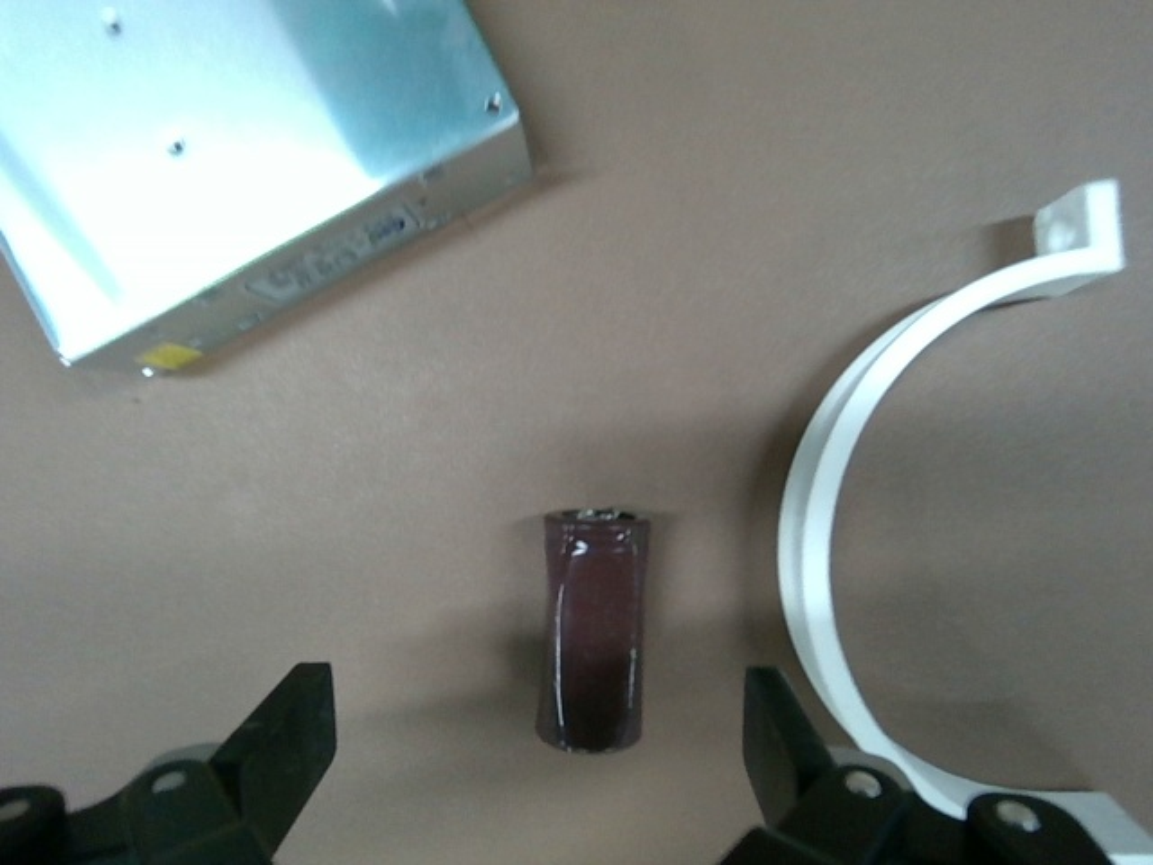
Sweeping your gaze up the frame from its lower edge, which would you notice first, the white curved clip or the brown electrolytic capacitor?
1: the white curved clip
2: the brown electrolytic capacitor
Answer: 2
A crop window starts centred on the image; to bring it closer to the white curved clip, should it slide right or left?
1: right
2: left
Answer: 1
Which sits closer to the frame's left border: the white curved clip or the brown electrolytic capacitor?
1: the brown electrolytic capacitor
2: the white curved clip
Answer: 1
